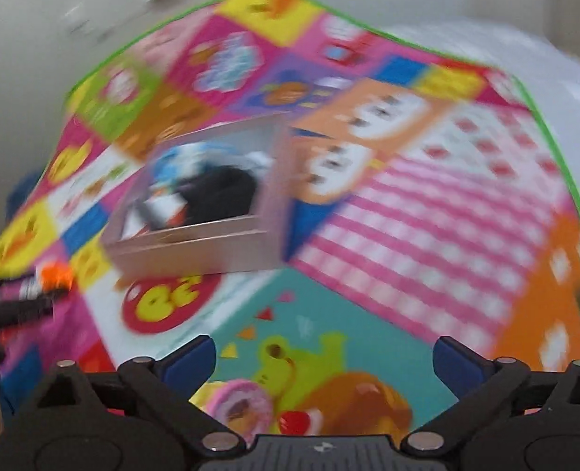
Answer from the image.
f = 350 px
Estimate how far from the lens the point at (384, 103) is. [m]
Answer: 0.508
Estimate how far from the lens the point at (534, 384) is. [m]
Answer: 0.067
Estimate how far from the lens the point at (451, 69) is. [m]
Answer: 0.532
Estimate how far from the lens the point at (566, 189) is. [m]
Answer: 0.278
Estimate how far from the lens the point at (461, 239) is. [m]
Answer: 0.280
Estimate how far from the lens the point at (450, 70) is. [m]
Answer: 0.531
